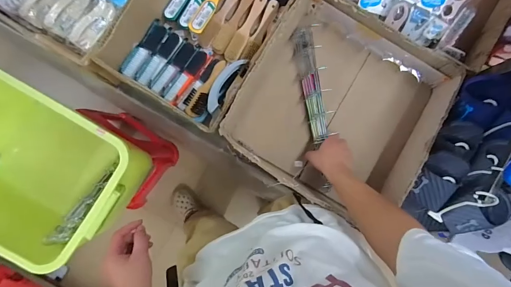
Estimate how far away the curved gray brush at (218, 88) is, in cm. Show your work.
Edge pixels: (243, 59), (208, 113)
Physical size across the line of sight ≈ 16.1 cm
Size in pixels = sqrt((243 - 208)^2 + (113 - 59)^2) = 64 px
Focal length ≈ 290 px
Distance = focal length * physical size / size in pixels = 290 * 16.1 / 64 = 73.0 cm
